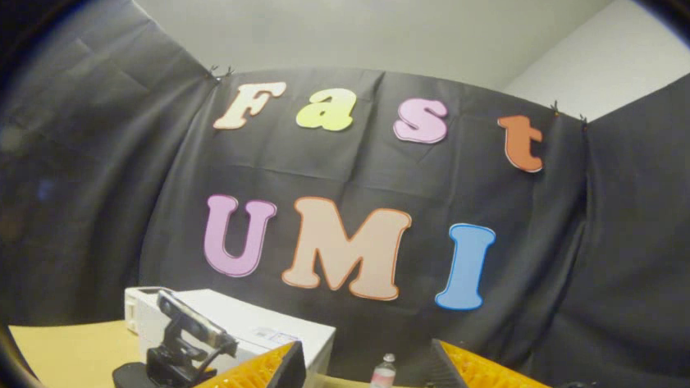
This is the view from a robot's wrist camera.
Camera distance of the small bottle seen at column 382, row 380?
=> approximately 51.7 cm
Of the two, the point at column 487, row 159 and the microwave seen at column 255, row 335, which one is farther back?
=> the point at column 487, row 159
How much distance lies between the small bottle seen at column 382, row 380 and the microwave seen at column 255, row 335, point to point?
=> approximately 37.4 cm
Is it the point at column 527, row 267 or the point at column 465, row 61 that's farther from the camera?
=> the point at column 465, row 61
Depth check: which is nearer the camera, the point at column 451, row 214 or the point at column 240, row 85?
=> the point at column 451, row 214
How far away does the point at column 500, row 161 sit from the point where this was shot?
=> approximately 79.2 cm
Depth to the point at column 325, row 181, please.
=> approximately 85.4 cm
